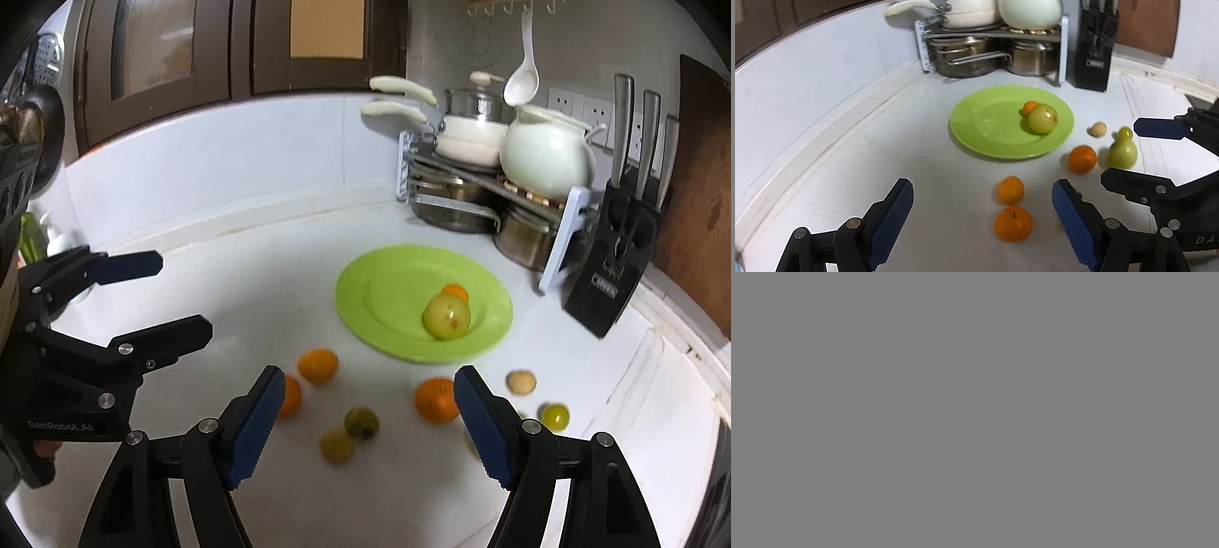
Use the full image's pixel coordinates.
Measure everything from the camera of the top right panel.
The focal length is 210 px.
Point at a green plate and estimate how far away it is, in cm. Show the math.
Pixel: (985, 129)
Edge pixels: (948, 122), (1074, 122)
Span in pixels = 1074 - 948 = 126 px
Real span: about 22.0 cm
Depth = focal length * real span / span in pixels = 210 * 22.0 / 126 = 36.7 cm
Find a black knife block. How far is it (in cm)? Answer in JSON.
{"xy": [1096, 44], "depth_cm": 39.9}
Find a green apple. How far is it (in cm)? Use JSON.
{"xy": [1043, 118], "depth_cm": 31.5}
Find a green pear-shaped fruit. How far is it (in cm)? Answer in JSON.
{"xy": [1123, 155], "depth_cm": 24.1}
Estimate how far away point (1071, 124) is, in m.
0.333
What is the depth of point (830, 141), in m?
0.361
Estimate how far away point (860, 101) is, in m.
0.426
